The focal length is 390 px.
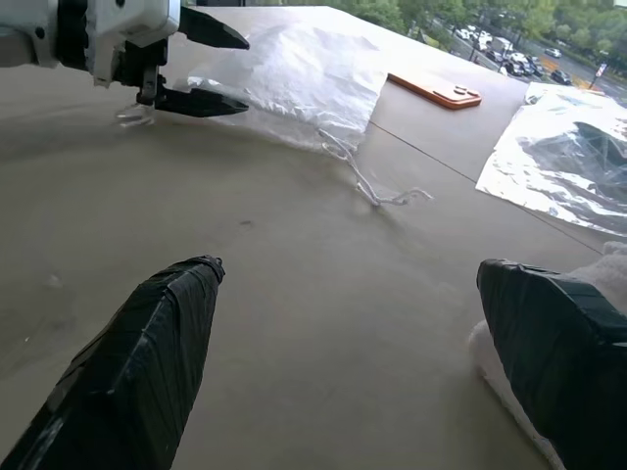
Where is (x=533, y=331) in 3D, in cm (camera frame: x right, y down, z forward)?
(4.5, 1.9, 7.7)

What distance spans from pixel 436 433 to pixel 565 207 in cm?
25.9

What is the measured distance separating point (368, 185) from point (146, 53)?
19.3cm

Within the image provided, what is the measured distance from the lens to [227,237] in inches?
9.31

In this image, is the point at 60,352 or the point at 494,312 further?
the point at 60,352

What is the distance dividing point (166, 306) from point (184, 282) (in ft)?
0.04

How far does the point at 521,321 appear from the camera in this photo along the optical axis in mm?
81

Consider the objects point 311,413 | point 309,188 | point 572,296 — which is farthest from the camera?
point 309,188

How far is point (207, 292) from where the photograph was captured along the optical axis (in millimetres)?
93

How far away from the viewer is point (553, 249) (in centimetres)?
28.2

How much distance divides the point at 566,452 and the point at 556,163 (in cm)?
37.8

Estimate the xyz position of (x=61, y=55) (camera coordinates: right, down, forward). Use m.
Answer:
(-0.176, -0.128, 0.273)

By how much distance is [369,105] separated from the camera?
396 mm

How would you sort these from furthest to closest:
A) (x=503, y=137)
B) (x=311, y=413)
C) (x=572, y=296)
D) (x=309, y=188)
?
(x=503, y=137), (x=309, y=188), (x=311, y=413), (x=572, y=296)

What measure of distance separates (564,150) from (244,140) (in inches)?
12.41

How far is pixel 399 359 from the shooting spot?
188mm

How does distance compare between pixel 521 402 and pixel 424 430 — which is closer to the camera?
pixel 521 402

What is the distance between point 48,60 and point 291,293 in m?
0.24

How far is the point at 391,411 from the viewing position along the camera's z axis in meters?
0.17

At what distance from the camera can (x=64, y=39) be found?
0.874ft

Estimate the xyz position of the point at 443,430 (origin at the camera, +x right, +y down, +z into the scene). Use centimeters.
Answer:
(5.7, 8.3, 16.2)

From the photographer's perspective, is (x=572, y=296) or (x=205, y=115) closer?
(x=572, y=296)

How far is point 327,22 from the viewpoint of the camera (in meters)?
0.73
